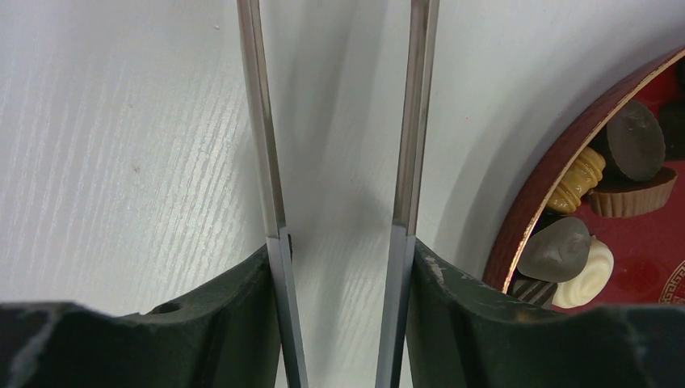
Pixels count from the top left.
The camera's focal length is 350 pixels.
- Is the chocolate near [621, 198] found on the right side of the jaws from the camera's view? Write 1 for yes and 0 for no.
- 1
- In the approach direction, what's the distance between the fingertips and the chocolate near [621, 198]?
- Approx. 12 millimetres
